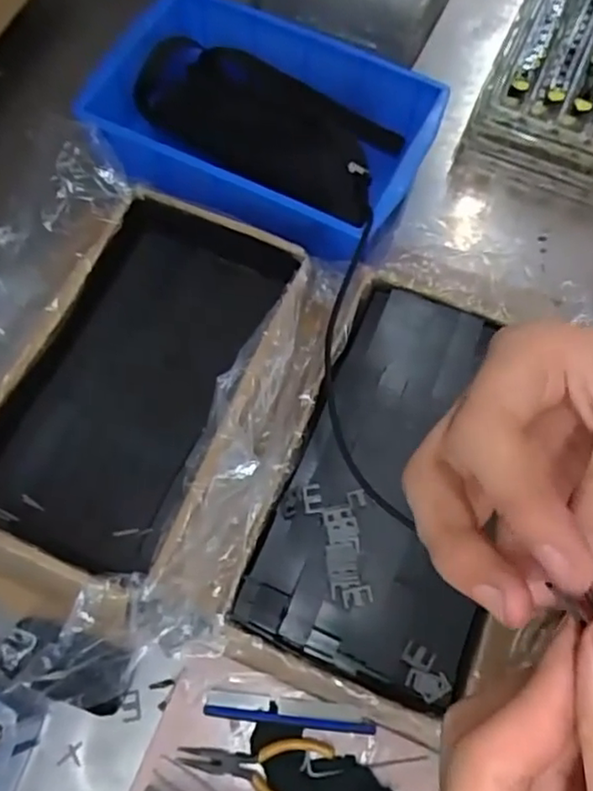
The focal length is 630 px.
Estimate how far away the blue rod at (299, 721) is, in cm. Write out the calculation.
Edges: (203, 711), (376, 729)
Actual span ≈ 14.6 cm
Span in pixels = √((376 − 203)² + (729 − 711)²) = 174 px
Distance = focal length × actual span ÷ span in pixels = 630 × 14.6 ÷ 174 = 52.9 cm
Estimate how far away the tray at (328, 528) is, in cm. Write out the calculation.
Edges: (489, 320), (335, 674)
Actual span ≈ 35.1 cm
Span in pixels = √((489 − 335)² + (674 − 320)²) = 386 px
Distance = focal length × actual span ÷ span in pixels = 630 × 35.1 ÷ 386 = 57.3 cm
